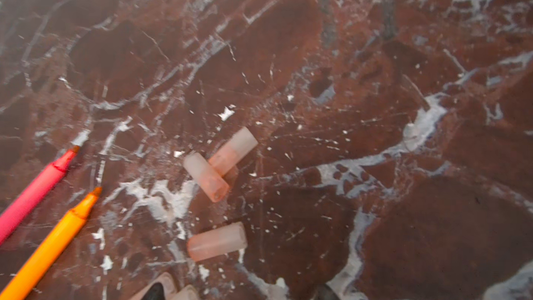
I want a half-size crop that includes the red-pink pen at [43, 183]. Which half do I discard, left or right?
right

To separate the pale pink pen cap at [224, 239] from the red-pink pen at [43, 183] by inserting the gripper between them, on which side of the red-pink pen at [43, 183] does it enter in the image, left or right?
right

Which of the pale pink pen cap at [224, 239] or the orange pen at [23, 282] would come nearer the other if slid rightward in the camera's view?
the orange pen

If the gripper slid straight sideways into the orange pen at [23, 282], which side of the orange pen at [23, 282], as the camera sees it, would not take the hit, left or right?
left

